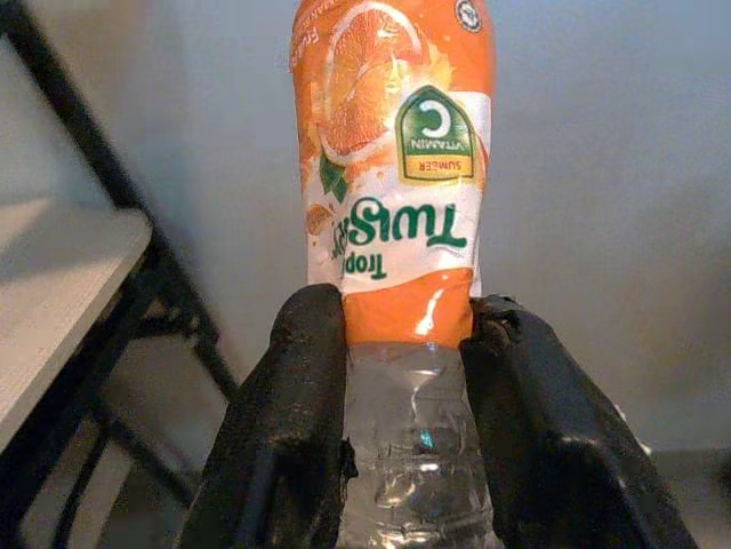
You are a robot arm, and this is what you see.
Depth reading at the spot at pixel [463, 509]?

roughly 9.4 cm

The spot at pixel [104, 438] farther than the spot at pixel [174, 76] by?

roughly 28.6 cm

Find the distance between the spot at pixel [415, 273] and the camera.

roughly 8.7 cm

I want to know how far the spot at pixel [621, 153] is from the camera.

roughly 45.2 cm

